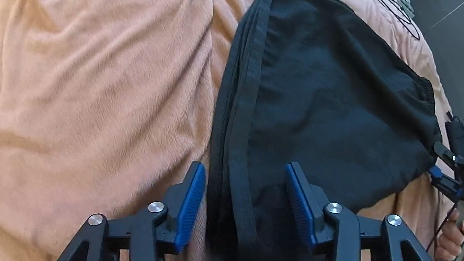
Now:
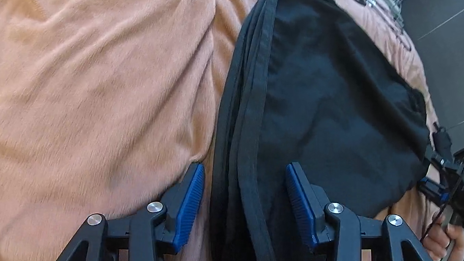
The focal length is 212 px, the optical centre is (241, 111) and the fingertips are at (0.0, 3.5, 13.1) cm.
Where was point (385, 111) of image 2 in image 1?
[389, 101]
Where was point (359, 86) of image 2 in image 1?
[359, 77]
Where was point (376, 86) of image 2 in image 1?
[377, 76]
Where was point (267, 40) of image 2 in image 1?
[261, 36]
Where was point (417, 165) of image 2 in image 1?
[423, 153]
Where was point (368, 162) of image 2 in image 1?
[370, 151]
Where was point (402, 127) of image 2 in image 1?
[406, 116]
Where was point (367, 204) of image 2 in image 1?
[368, 192]
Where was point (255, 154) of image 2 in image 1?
[246, 141]
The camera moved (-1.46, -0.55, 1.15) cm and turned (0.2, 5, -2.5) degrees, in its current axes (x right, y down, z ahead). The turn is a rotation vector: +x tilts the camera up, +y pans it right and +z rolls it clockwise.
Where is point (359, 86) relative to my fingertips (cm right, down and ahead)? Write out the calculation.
Same point in image 1: (359, 77)
Lens distortion: significant, but it mostly cancels in the depth
Without the rotation = (359, 77) rotated by (-0.2, -5, 2.5) degrees = (337, 84)
Shift in x = 337 - 359 = -22 px
Pixels from centre = 337 - 241 = 96 px
Depth = (focal length * move right - pixels from centre * move ahead) / shift = (212 * (-1.46) - 96 * 1.15) / (-22) = (-309.52 - 110.4) / (-22) = -419.92 / (-22) = 19.1 cm
Right of the camera ≈ 11.9 cm
Down from the camera ≈ -2.6 cm
From the fingertips = (right, down, depth) - fingertips = (11.9, -2.6, 19.1) - (0.0, 3.5, 13.1) = (11.9, -6.1, 6.0) cm
Would closing now pinch that exact spot? no
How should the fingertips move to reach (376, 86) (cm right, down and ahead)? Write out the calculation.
Same point in image 1: (377, 76)
Lens distortion: significant, but it mostly cancels in the depth
Without the rotation = (377, 76) rotated by (-0.2, -5, 2.5) degrees = (353, 84)
Shift in x = 353 - 376 = -23 px
Pixels from centre = 353 - 241 = 112 px
Depth = (focal length * move right - pixels from centre * move ahead) / shift = (212 * (-1.46) - 112 * 1.15) / (-23) = (-309.52 - 128.8) / (-23) = -438.32 / (-23) = 19.1 cm
Right of the camera ≈ 14.3 cm
Down from the camera ≈ -2.6 cm
From the fingertips = (right, down, depth) - fingertips = (14.3, -2.6, 19.1) - (0.0, 3.5, 13.1) = (14.3, -6.1, 6.0) cm
Would closing now pinch that exact spot? no
